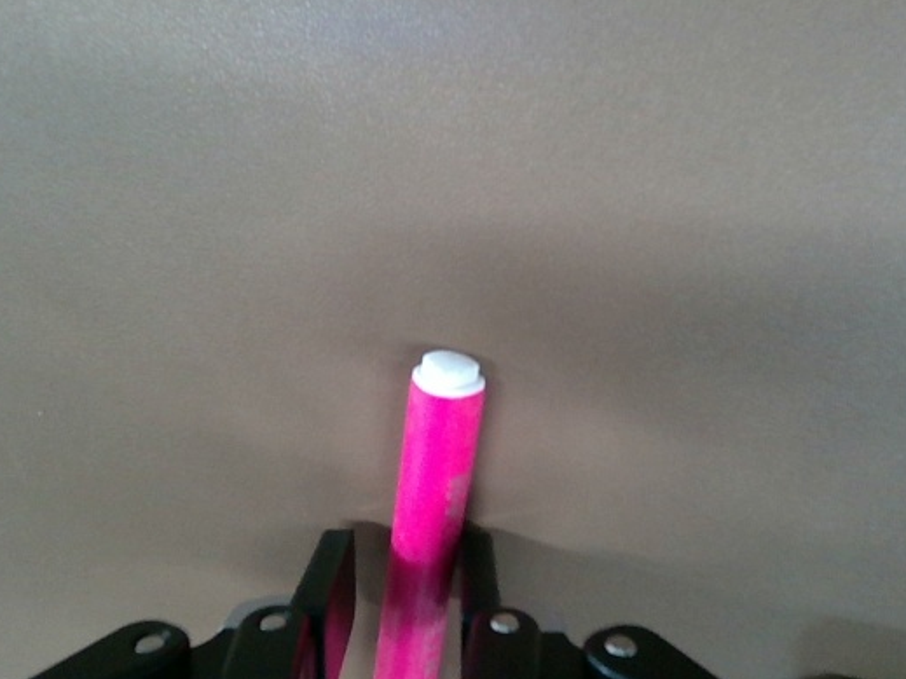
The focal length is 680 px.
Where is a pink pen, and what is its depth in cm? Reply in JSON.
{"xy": [447, 386], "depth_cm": 13.8}
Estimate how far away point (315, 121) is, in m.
0.137
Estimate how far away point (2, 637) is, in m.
0.183
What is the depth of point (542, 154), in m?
0.134
